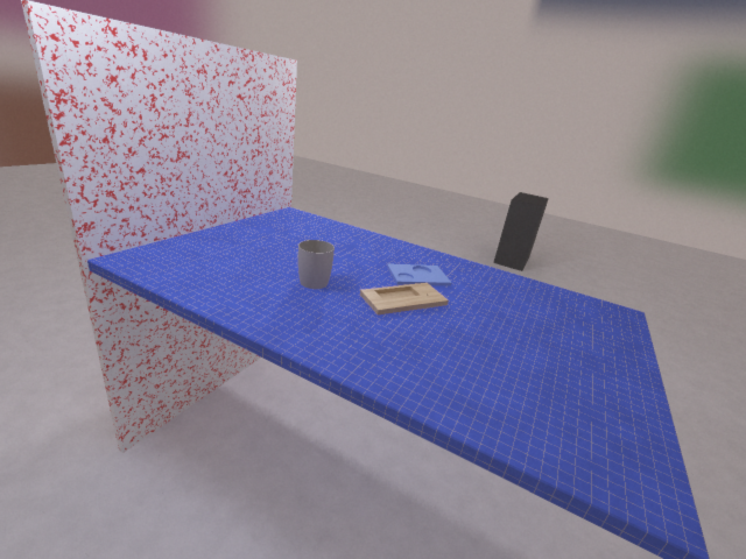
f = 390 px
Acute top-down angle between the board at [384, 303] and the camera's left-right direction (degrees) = 26
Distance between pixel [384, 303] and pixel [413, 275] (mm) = 197
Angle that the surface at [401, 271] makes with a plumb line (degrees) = 85
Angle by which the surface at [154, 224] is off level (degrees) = 90
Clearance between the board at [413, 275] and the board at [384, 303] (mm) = 10
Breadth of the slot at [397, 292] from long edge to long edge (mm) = 48
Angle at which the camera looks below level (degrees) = 25
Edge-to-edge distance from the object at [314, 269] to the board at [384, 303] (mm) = 81
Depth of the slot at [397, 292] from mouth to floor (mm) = 12
